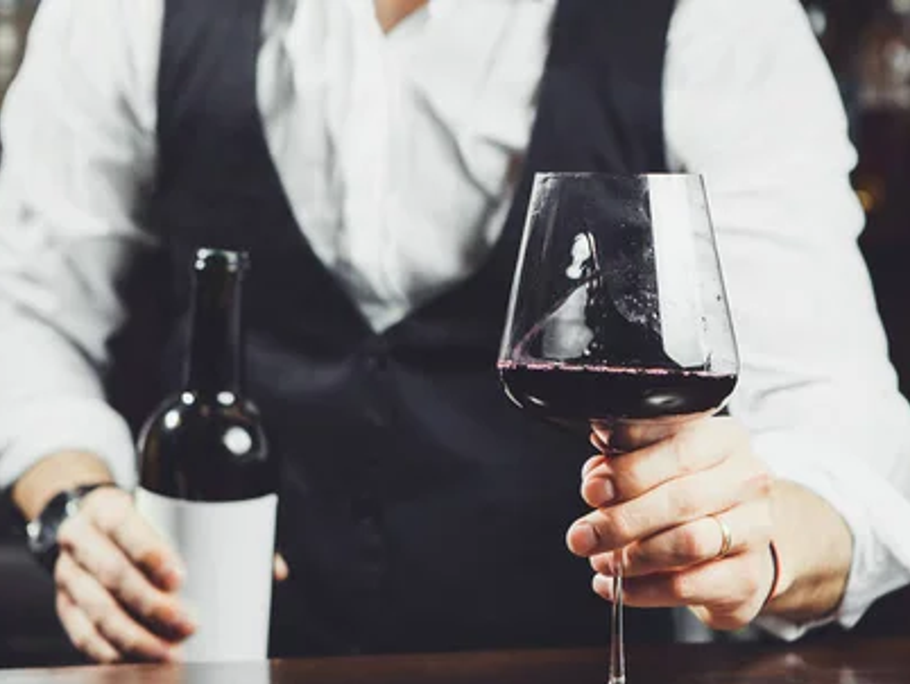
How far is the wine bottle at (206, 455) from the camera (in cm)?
143.4
